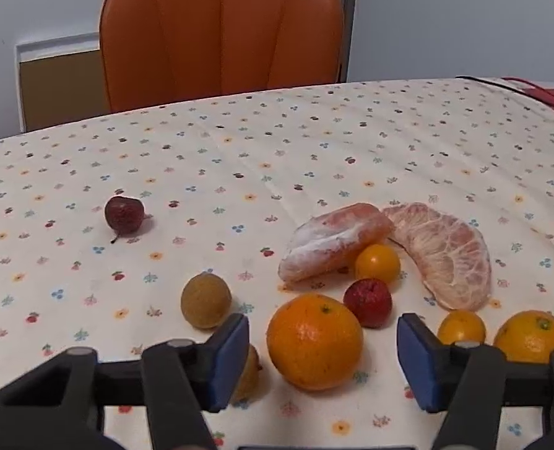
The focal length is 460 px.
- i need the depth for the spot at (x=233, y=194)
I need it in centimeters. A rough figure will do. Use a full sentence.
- In this image, the depth of the spot at (x=233, y=194) is roughly 32 centimeters.
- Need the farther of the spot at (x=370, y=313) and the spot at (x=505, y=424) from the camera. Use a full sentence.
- Of the spot at (x=370, y=313) and the spot at (x=505, y=424), the more distant from the viewpoint is the spot at (x=370, y=313).
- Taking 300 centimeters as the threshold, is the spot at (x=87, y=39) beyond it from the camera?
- No
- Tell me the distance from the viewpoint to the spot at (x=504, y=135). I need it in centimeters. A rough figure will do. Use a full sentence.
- The distance between the lens and the spot at (x=504, y=135) is 41 centimeters.
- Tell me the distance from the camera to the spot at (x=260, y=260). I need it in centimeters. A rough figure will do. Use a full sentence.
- The camera's distance to the spot at (x=260, y=260) comes out to 27 centimeters.
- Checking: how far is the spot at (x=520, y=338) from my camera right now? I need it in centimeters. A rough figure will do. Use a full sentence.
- The camera is separated from the spot at (x=520, y=338) by 18 centimeters.
